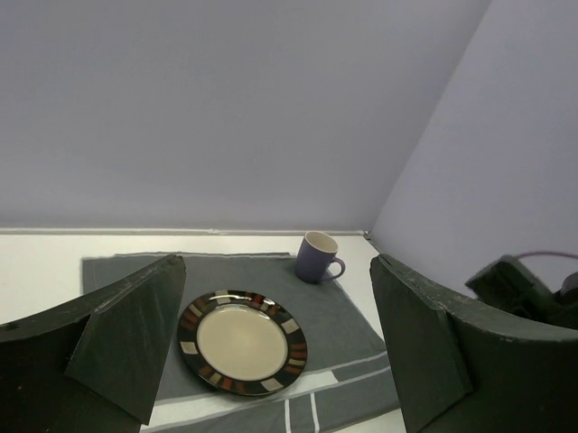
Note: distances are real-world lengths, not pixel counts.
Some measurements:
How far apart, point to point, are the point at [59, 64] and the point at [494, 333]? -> It's about 70.3 centimetres.
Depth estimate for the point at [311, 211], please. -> The depth is 101.4 centimetres.
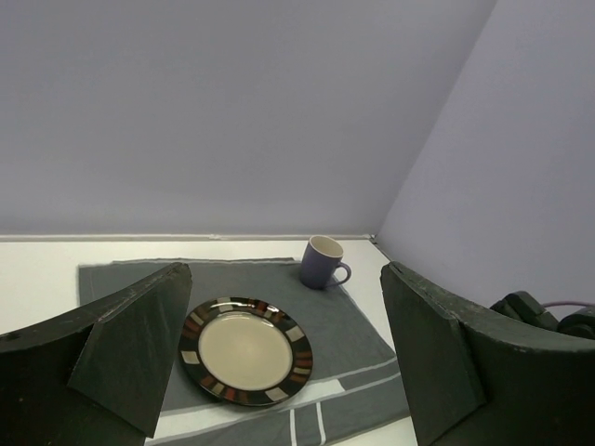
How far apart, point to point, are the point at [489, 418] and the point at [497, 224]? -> It's about 91.9 centimetres.
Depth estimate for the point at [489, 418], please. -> The depth is 6.9 centimetres.
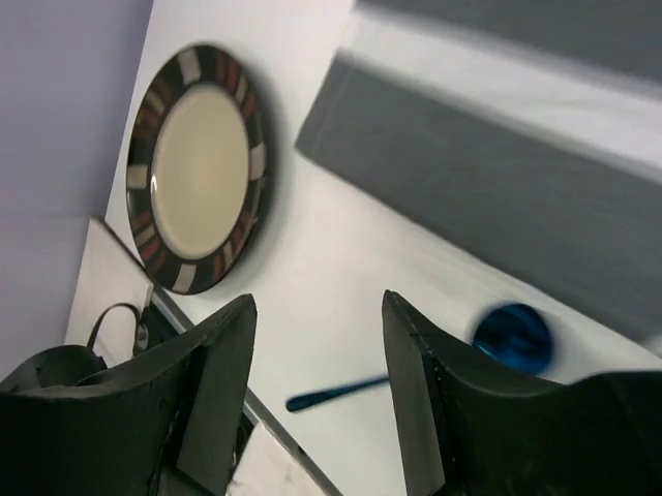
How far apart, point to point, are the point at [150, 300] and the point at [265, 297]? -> It's about 18.7 centimetres.
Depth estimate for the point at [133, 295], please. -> The depth is 46.7 centimetres.
